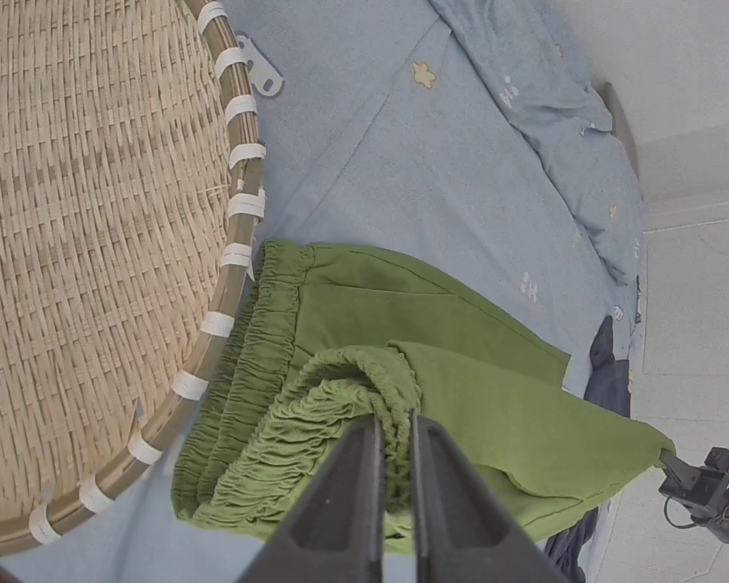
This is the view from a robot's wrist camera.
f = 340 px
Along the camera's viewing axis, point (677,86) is 35.4 inches out.
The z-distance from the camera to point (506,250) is 15.6 inches.
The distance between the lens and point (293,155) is 8.8 inches.
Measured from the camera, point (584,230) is 23.2 inches away.
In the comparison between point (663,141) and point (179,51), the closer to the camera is point (179,51).
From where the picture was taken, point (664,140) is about 44.6 inches away.
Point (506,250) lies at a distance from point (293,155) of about 11.4 inches.
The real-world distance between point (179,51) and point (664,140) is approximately 75.1 inches.
